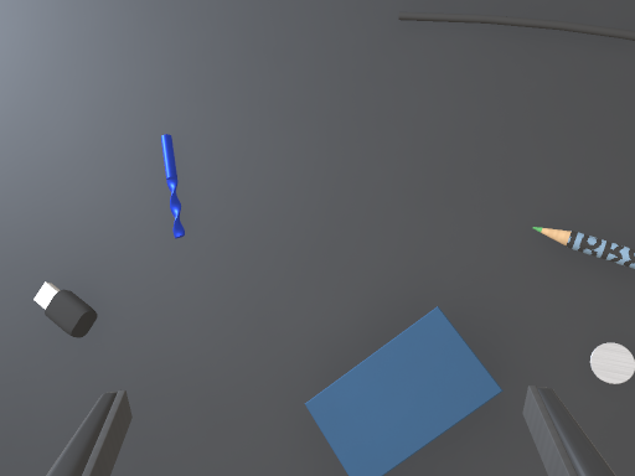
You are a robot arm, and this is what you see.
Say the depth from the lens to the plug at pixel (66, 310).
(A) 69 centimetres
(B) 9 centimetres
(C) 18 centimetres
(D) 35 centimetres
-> (D) 35 centimetres
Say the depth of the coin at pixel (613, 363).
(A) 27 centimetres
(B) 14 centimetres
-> (A) 27 centimetres
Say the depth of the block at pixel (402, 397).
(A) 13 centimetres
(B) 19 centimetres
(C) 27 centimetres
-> (C) 27 centimetres
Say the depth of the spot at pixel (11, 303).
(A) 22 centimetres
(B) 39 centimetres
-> (B) 39 centimetres
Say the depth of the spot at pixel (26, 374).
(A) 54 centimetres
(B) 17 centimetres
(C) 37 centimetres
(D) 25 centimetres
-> (C) 37 centimetres
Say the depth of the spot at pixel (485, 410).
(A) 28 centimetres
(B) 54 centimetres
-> (A) 28 centimetres
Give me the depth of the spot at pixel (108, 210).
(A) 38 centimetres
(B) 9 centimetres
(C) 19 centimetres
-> (A) 38 centimetres
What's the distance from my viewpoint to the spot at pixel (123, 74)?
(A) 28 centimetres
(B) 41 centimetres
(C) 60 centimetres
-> (B) 41 centimetres
